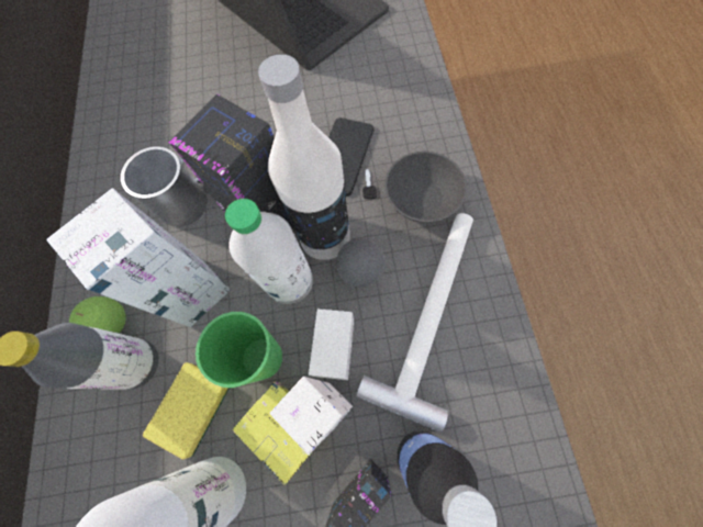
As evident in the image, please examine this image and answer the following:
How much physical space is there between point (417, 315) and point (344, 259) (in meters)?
0.131

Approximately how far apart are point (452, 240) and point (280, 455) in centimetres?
35.3

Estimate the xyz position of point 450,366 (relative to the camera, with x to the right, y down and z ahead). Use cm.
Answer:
(13.1, 13.5, 47.8)

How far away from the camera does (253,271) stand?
381 millimetres

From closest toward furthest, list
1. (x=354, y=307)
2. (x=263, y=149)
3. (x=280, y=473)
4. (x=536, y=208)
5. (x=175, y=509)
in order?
(x=175, y=509) → (x=263, y=149) → (x=280, y=473) → (x=354, y=307) → (x=536, y=208)

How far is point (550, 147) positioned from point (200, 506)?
1.765 metres

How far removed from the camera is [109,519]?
0.256 metres

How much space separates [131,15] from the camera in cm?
73.4

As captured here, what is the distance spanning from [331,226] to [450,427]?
0.956ft

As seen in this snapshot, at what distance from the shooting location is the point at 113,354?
410 mm

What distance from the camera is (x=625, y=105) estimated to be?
164.0 cm

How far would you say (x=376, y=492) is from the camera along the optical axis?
35.6 centimetres

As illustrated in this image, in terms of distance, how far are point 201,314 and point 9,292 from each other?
0.412m

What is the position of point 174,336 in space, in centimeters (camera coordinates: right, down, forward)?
(-24.9, 10.2, 50.9)

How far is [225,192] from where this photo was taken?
40.2 centimetres

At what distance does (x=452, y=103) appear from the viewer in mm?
623

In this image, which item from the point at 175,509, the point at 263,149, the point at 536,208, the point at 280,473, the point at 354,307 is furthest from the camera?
the point at 536,208

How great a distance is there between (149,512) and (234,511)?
0.535 ft

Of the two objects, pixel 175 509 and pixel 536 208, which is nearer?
pixel 175 509

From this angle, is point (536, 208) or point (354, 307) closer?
point (354, 307)

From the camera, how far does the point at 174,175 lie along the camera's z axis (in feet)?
1.860

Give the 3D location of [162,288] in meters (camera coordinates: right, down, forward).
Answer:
(-0.211, 0.027, 0.404)

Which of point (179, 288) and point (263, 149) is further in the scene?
point (179, 288)
